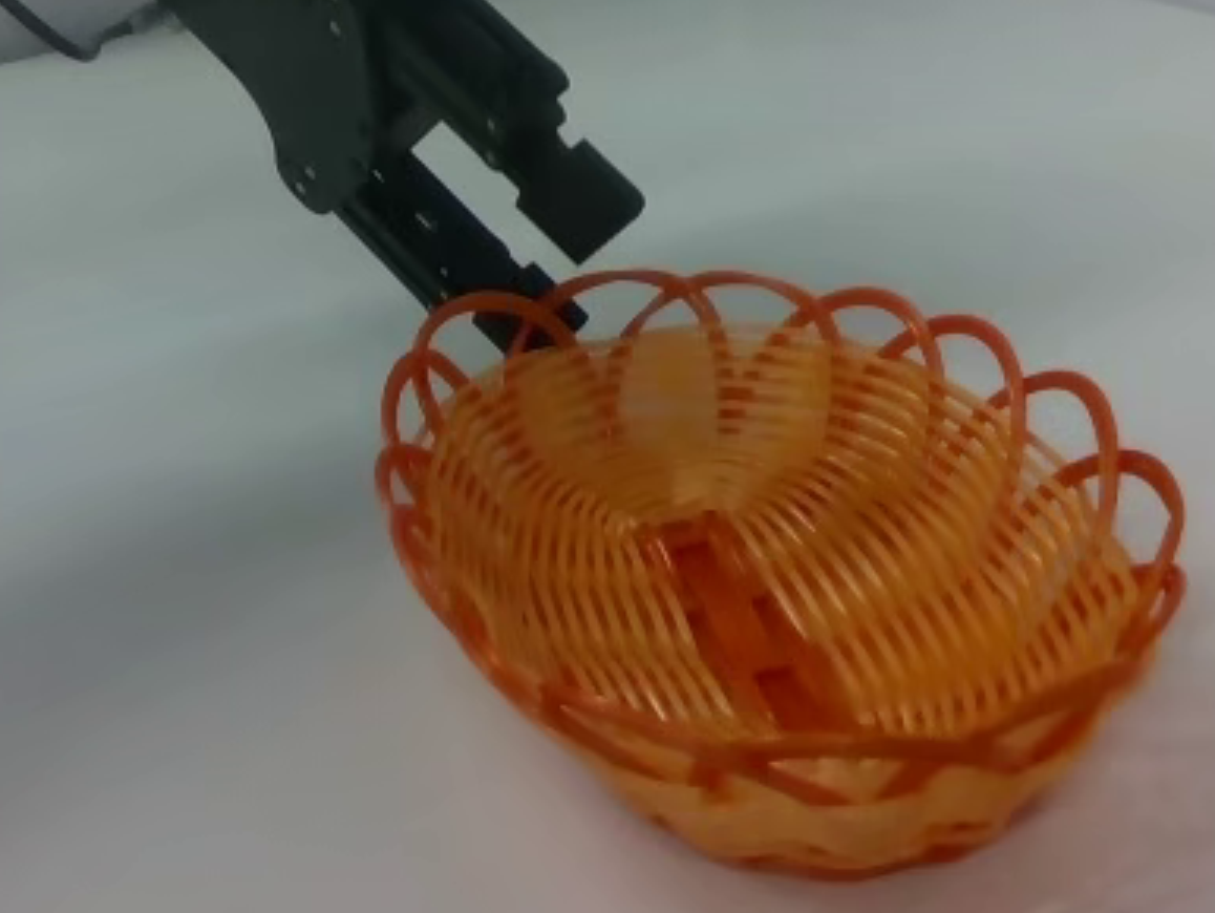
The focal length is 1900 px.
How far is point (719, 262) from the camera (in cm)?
53.0
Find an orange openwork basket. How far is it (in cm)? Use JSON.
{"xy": [794, 577], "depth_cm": 36.0}
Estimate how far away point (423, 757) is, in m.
0.341
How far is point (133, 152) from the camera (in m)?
0.703
